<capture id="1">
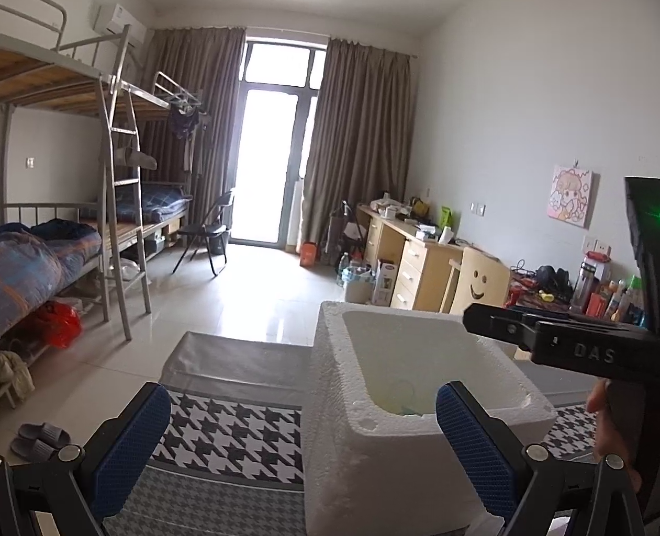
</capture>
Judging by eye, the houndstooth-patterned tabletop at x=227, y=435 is 1.0ft from the camera.
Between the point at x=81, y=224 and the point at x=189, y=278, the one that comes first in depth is the point at x=81, y=224.
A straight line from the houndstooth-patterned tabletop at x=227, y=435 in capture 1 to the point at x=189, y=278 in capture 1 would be 8.3ft long.
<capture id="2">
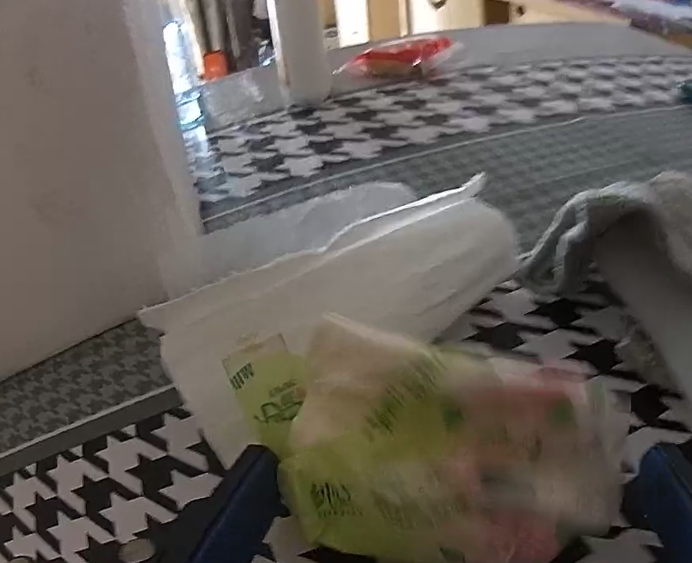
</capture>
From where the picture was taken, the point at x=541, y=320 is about 0.5ft away.
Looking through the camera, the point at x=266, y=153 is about 1.0ft away.
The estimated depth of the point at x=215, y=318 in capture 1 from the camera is 6.8ft.
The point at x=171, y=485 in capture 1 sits 0.7ft from the camera.
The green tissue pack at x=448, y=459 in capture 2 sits 0.3ft from the camera.
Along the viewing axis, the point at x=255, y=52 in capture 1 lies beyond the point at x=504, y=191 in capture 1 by 4.3ft.
